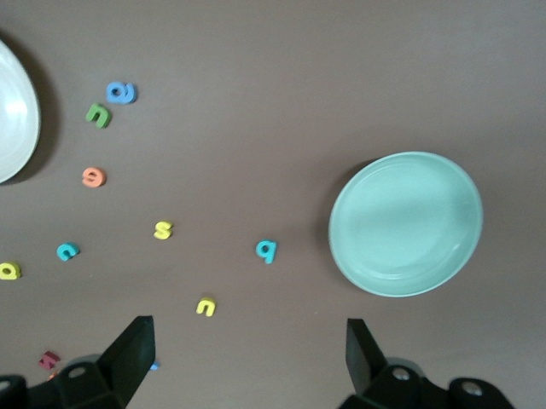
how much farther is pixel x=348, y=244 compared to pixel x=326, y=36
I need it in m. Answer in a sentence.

The gap is 0.060 m.

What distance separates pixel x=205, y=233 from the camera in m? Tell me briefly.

About 0.453 m.

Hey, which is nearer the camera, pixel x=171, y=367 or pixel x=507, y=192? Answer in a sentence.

It looks like pixel x=507, y=192 is nearer.

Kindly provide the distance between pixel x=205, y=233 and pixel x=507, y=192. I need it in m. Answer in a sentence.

I'd say 0.412 m.

